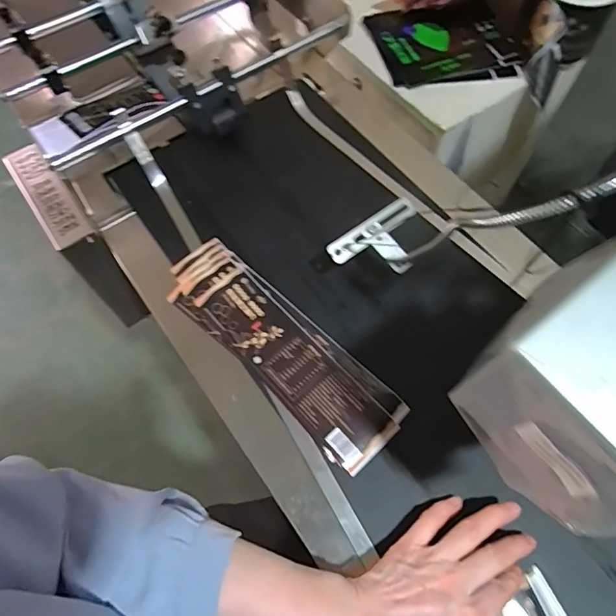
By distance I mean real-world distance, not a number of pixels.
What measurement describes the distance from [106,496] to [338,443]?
0.198 meters

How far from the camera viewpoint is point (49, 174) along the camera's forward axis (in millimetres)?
552

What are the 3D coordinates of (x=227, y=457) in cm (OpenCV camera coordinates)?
(-19.4, 35.8, 110.6)

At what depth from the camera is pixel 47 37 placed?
61.4cm

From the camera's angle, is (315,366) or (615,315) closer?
(615,315)

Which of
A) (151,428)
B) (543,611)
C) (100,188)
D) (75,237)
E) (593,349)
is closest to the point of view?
(593,349)

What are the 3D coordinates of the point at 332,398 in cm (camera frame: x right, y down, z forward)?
(2.4, 8.7, 44.3)

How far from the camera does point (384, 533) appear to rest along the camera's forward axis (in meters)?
0.406

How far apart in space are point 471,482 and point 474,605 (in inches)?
4.52

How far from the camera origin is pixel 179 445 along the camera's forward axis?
1126mm

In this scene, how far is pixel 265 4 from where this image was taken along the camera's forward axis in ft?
2.272

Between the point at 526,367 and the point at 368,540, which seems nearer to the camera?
the point at 526,367

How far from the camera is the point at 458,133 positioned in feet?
2.666

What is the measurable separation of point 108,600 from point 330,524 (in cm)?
18.3

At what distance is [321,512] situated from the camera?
41.6 centimetres

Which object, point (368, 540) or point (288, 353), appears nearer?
point (368, 540)

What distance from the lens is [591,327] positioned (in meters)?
0.207

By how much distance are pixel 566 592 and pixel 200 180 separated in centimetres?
58.3

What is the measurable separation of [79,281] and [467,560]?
113.4 cm

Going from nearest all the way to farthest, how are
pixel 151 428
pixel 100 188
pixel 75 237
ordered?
1. pixel 75 237
2. pixel 100 188
3. pixel 151 428

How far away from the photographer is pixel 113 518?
1.101 feet

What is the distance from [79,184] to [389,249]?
0.398m

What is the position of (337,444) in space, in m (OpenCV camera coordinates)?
(0.027, 0.126, 0.427)
